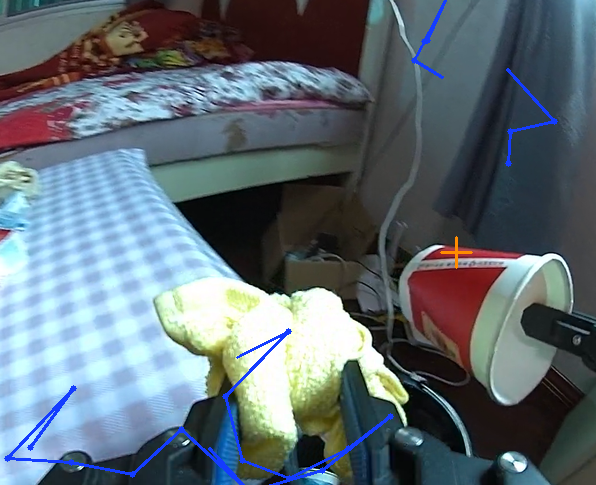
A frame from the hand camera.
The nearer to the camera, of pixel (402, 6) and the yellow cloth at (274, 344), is the yellow cloth at (274, 344).
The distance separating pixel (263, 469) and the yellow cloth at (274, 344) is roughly 42 millimeters.
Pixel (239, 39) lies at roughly 1377 millimeters from the camera.
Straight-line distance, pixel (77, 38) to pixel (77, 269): 1926 millimeters.
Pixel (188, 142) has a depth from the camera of 707 millimeters.
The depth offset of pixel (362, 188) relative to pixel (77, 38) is -278 millimeters.
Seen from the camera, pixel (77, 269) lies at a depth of 269 millimeters.
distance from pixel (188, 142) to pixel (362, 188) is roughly 620 millimeters
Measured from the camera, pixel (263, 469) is 94 millimeters away.
